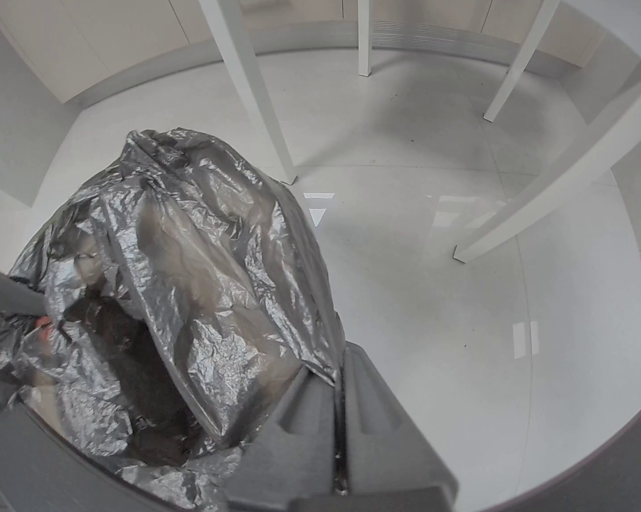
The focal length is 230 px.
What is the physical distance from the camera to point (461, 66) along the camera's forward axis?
1.496ft

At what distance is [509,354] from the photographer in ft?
0.968

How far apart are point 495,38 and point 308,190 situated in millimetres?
704

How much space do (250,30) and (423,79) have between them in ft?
1.638

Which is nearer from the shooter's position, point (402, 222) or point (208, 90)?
point (402, 222)

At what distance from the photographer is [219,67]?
22.15 inches

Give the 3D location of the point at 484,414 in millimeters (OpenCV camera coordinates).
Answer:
(253, 263, 281)

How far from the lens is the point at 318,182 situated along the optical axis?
406 mm

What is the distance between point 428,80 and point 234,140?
51.1cm

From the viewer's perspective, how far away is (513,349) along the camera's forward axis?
295 millimetres

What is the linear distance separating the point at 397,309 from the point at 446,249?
0.422ft

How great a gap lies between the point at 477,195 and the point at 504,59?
1.853ft

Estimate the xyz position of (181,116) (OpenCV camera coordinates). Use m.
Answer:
(-0.395, -0.372, 0.512)

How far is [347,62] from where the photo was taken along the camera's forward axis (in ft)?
1.626

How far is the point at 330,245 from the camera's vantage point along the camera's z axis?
1.226 ft

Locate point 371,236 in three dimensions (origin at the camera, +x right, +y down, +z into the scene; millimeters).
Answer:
(83, -32, 370)

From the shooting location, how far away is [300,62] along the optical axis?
0.516 m

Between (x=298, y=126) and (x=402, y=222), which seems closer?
(x=402, y=222)

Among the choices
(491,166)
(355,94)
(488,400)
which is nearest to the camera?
(488,400)

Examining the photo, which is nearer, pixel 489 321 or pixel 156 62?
pixel 489 321

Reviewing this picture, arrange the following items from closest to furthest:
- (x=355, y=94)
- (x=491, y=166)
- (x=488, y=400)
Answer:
(x=488, y=400)
(x=491, y=166)
(x=355, y=94)

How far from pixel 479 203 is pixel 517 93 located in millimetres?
449

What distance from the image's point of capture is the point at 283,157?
342 millimetres
